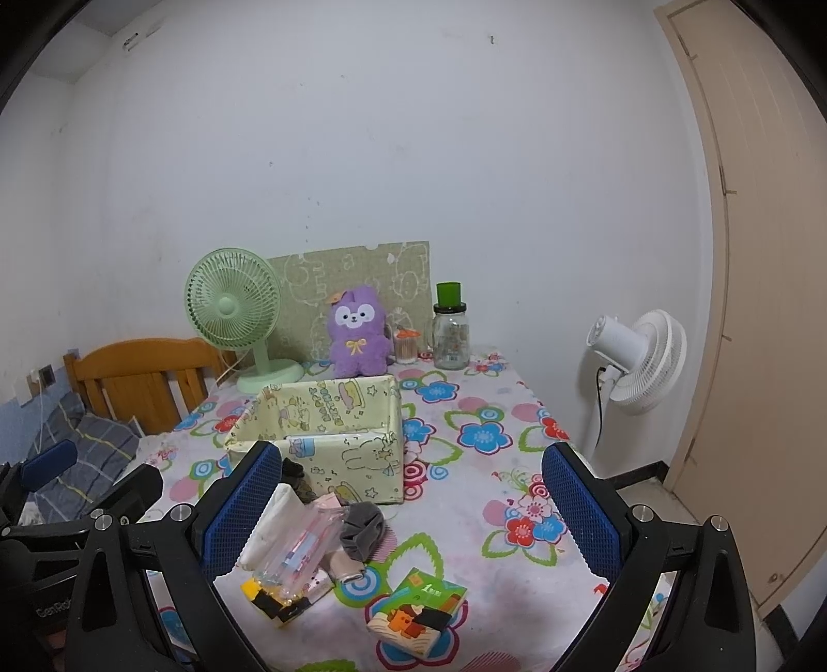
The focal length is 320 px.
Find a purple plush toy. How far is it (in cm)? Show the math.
Pixel: (358, 334)
Opposite edges: (329, 333), (384, 330)
Size in the image = √((384 - 329)² + (333 - 330)²) = 55 px
Real size ≈ 12.8 cm
Depth = focal length · real size / size in the image = 320 · 12.8 / 55 = 74.5 cm
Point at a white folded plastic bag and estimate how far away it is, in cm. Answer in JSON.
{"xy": [268, 522], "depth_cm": 22.4}
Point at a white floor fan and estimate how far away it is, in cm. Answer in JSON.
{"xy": [639, 357], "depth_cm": 64.8}
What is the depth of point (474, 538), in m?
0.278
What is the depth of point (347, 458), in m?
0.305
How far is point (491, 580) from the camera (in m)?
0.227
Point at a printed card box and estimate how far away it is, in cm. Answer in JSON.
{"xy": [416, 613], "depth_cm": 18.4}
